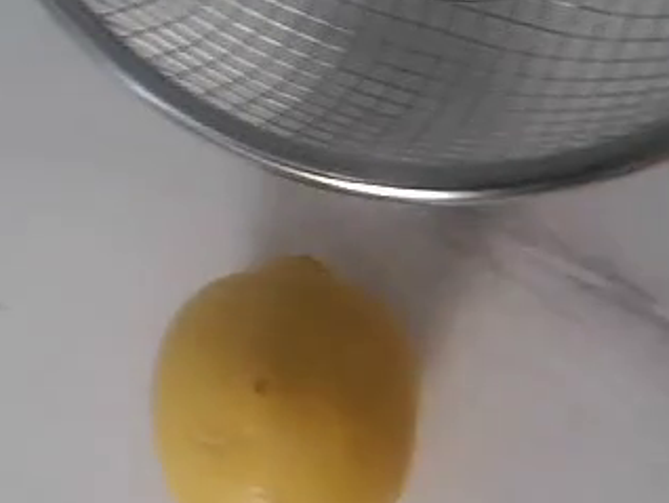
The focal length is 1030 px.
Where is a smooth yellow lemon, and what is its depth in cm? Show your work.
Position in the image: (285, 421)
Endpoints: (164, 337), (400, 494)
Size in pixels = √((400 - 164)² + (494 - 337)²) = 283 px
Actual size ≈ 5.9 cm
Distance from the camera = focal length · actual size / size in pixels = 1030 · 5.9 / 283 = 21.5 cm
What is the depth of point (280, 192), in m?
0.254
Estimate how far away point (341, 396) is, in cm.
20.1
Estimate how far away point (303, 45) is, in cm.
24.9
